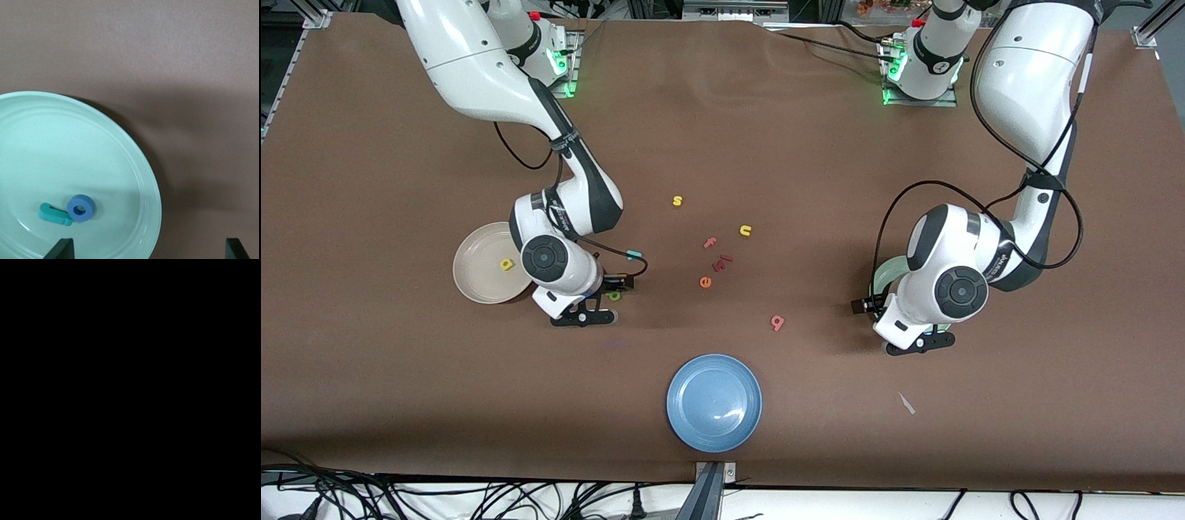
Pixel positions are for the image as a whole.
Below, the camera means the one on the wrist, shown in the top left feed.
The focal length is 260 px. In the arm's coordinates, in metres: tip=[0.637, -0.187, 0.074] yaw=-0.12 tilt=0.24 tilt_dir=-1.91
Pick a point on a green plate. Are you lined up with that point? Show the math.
Green plate: at (141, 183)
Spot straight below the gripper: (157, 202)
Error right in the picture ~ -0.014 m
Error up in the picture ~ 0.010 m
Picture right, in the arm's axes = (cos(yaw), sin(yaw)) = (cos(-0.12), sin(-0.12)) = (0.993, -0.120)
Picture up, in the arm's axes = (-sin(yaw), cos(yaw)) = (0.120, 0.993)
Move = error right * picture right + error up * picture up = -0.014 * (0.993, -0.120) + 0.010 * (0.120, 0.993) = (-0.013, 0.012) m
New position = tip + move = (0.637, -0.187) + (-0.013, 0.012) = (0.624, -0.175) m
Distance to move = sqrt((-0.013)**2 + 0.012**2) = 0.018 m
Lined up (within 0.02 m)? 0.018 < 0.02, so yes
